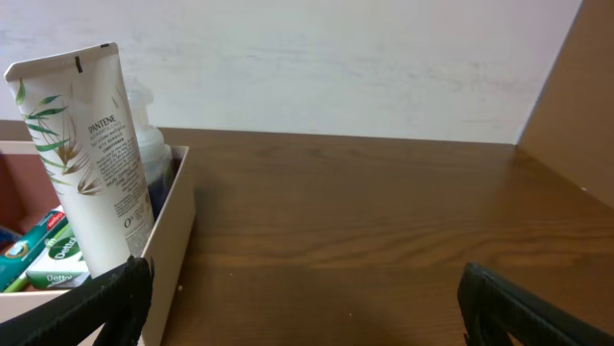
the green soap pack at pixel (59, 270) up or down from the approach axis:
Down.
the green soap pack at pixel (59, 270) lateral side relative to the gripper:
Left.
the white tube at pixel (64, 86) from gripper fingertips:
16 centimetres.
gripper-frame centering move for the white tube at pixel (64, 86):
Left 12 centimetres; up 5 centimetres.
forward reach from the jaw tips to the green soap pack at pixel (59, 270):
13 centimetres.
